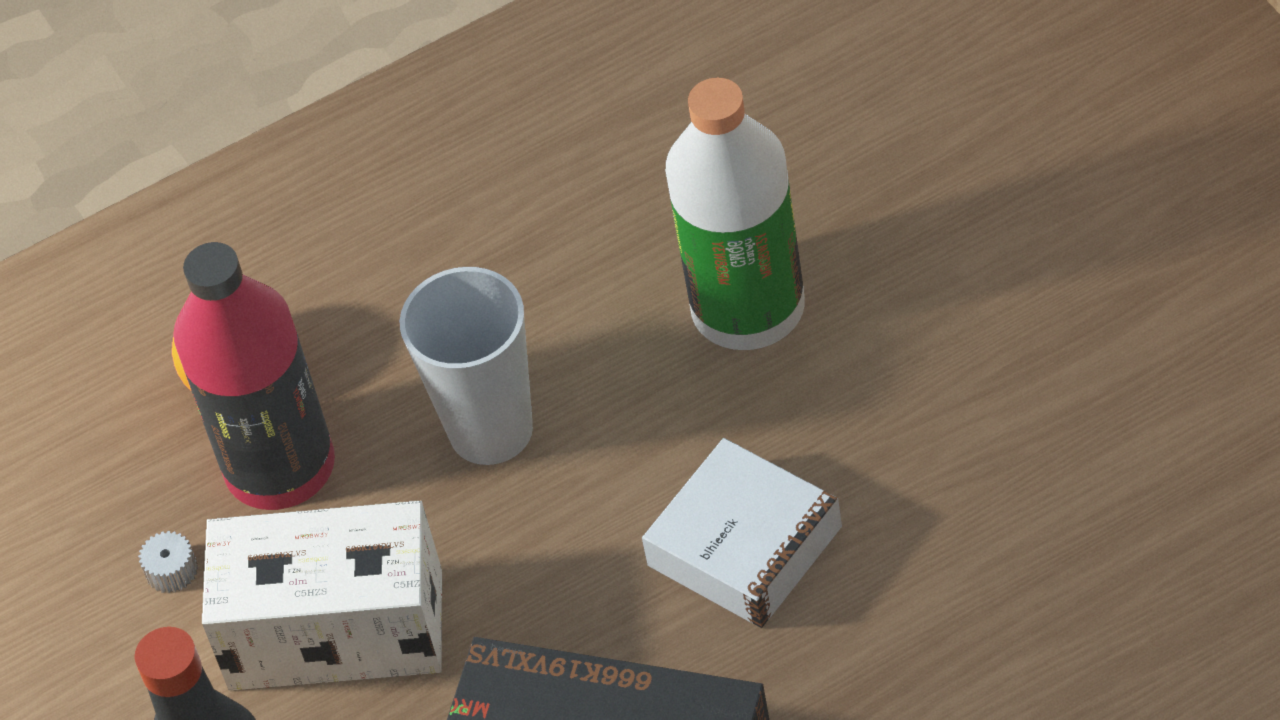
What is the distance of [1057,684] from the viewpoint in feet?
6.80

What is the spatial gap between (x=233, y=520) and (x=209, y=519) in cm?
1.4

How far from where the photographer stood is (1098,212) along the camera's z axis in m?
2.25

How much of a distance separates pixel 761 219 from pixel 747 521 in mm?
169

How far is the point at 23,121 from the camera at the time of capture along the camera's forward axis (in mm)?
3215

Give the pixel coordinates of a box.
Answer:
(742, 532)

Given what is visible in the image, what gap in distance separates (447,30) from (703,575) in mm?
1195

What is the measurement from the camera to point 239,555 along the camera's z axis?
82.53 inches

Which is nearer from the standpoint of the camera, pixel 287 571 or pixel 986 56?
pixel 287 571

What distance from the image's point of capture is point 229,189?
234.3 centimetres

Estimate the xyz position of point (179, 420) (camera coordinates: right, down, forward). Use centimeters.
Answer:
(-27.0, 3.6, 224.5)

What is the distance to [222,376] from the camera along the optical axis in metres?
2.09

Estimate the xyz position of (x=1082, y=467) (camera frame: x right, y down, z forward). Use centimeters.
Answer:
(24.9, 6.0, 215.2)

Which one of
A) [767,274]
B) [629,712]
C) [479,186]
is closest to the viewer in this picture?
[629,712]

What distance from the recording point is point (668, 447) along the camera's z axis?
2.19 m

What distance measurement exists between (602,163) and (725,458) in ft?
0.84

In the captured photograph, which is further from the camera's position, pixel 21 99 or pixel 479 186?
pixel 21 99

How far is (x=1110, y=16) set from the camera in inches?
92.19
